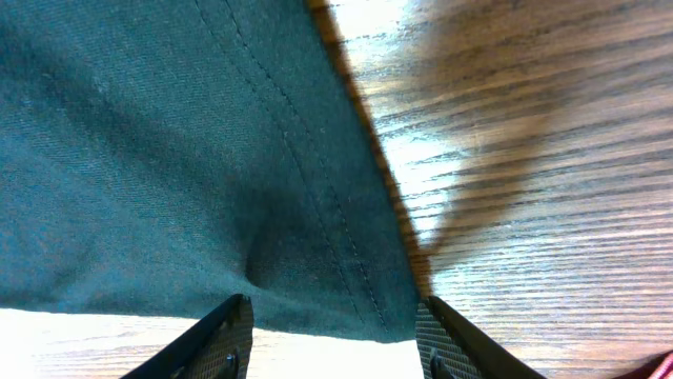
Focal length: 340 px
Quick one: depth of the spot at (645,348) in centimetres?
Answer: about 10.2 centimetres
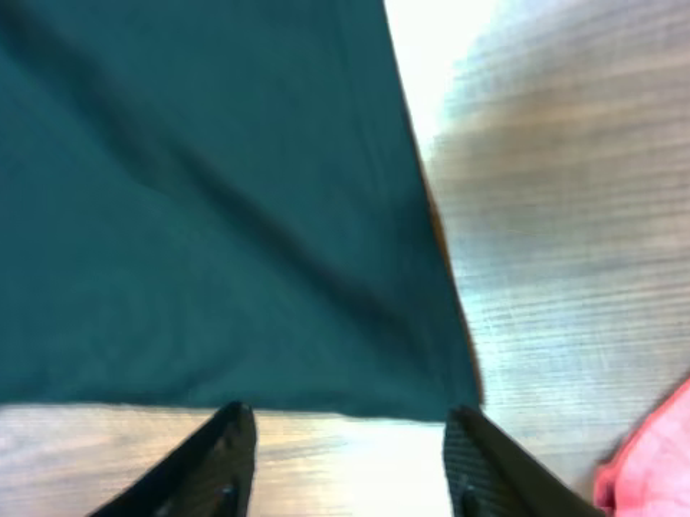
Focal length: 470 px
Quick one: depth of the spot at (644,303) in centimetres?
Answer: about 18.9 centimetres
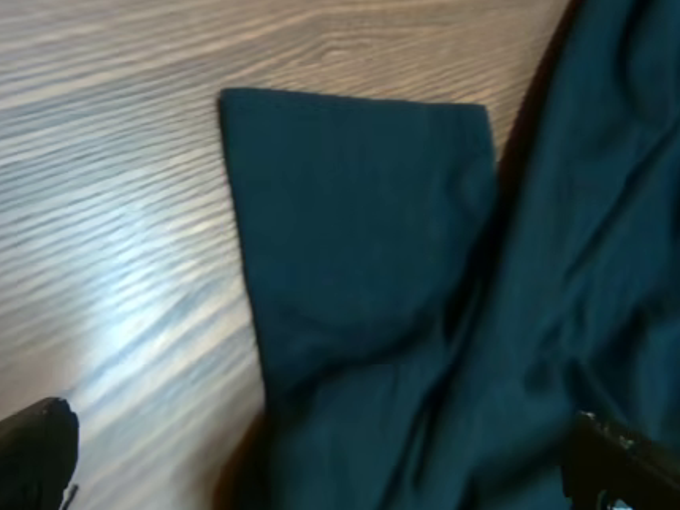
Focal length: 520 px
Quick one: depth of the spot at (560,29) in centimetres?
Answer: about 36.7 centimetres
